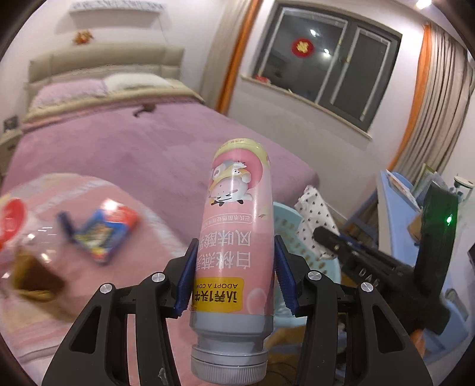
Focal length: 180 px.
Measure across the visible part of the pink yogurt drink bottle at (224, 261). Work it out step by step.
True size ≈ 4.2 cm
Edges: (196, 261), (273, 262)
Apparent size = sqrt((273 - 196)^2 + (262 - 261)^2) = 77 px
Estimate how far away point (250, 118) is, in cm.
202.9
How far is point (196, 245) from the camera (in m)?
0.104
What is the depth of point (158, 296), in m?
0.063
